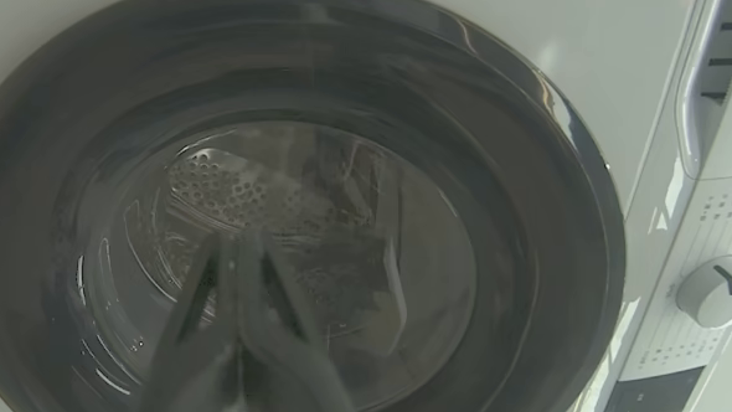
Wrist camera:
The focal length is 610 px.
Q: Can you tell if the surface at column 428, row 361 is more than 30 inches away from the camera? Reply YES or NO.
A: NO
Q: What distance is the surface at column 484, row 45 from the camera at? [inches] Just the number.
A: 14.1
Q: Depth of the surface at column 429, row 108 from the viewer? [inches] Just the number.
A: 14.8
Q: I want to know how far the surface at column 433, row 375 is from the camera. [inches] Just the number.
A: 19.6
